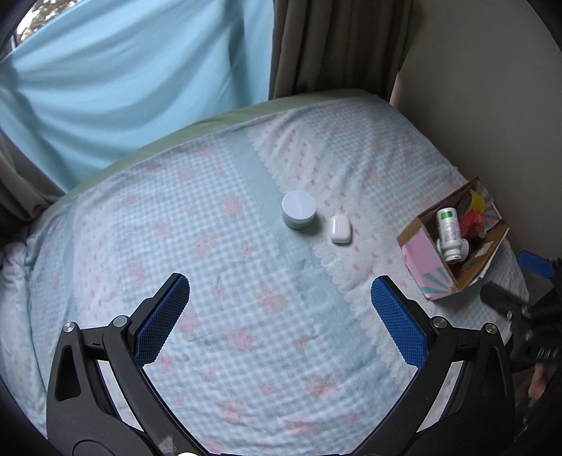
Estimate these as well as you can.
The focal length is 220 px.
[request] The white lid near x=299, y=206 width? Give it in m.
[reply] 0.066
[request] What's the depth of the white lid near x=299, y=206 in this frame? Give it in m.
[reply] 0.424
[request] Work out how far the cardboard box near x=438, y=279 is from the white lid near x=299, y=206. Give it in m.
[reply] 0.314
